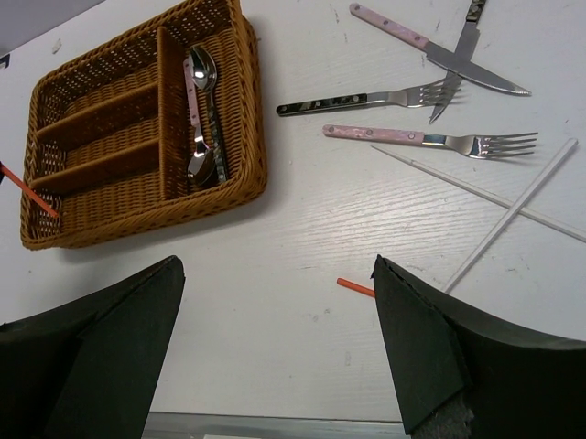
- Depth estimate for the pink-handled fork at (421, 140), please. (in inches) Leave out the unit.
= 14.6
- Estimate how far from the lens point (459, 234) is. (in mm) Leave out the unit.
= 347
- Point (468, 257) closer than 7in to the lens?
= Nope.
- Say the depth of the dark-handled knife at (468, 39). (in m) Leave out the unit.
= 0.378
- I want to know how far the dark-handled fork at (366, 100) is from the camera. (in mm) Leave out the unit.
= 404
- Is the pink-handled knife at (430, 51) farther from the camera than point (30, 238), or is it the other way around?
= point (30, 238)
